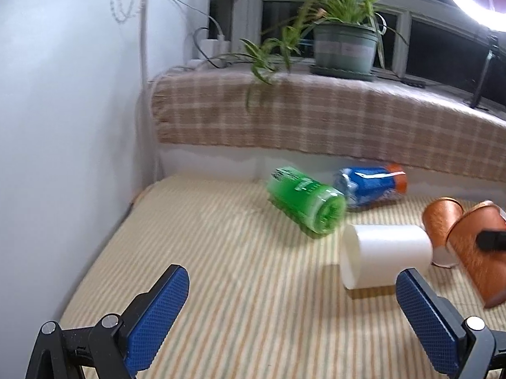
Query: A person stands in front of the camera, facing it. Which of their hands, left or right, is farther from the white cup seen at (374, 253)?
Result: Right.
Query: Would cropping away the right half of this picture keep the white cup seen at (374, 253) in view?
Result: No.
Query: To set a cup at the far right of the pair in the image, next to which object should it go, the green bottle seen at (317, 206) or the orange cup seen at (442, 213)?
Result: The orange cup.
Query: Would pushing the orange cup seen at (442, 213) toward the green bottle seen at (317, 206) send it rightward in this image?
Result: No.
